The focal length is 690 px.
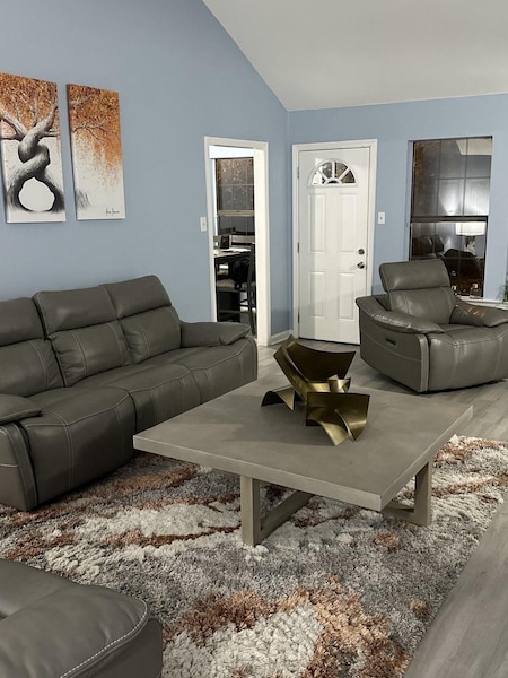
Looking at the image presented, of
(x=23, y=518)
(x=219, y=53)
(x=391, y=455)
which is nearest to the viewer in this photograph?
(x=391, y=455)

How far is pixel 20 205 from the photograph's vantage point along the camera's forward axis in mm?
4186

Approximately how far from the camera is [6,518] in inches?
128

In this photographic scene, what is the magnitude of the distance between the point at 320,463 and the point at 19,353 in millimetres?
2025

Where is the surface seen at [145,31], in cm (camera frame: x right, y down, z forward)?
(-79, -224, 498)

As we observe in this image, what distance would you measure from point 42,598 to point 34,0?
146 inches

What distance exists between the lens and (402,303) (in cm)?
568

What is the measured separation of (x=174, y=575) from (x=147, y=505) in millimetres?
645

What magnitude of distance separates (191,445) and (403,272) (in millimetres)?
3417

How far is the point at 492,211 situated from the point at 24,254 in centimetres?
399

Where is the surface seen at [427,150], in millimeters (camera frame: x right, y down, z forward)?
(1631, -1768, 6435)

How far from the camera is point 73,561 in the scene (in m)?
2.86

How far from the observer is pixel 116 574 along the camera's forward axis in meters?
2.75

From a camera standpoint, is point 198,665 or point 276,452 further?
point 276,452

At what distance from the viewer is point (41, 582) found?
1.93 m

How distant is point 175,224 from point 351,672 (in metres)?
3.97

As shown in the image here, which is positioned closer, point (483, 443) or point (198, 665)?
point (198, 665)

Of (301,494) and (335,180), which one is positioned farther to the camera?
(335,180)

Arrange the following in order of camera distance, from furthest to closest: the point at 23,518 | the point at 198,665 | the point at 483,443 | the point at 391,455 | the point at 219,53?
1. the point at 219,53
2. the point at 483,443
3. the point at 23,518
4. the point at 391,455
5. the point at 198,665

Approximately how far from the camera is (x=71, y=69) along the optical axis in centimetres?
447

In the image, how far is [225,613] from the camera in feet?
8.15

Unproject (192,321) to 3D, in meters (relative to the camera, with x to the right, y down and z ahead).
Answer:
(-0.52, -0.15, 5.83)

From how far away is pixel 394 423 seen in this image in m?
3.07
